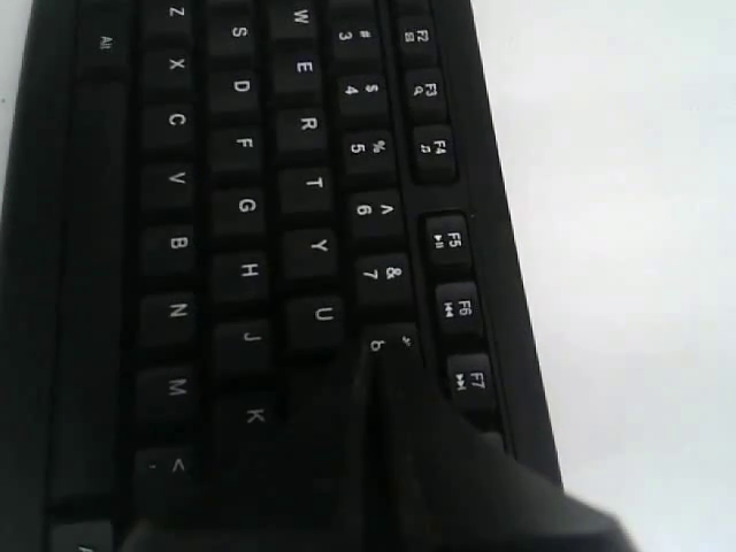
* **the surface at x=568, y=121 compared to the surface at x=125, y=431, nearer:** The surface at x=125, y=431.
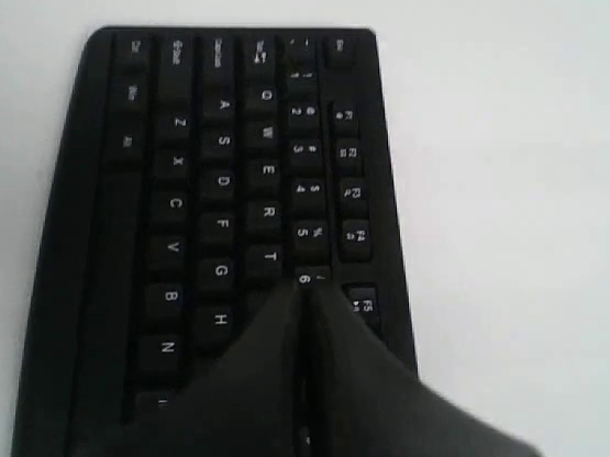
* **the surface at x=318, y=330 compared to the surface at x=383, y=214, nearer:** The surface at x=318, y=330.
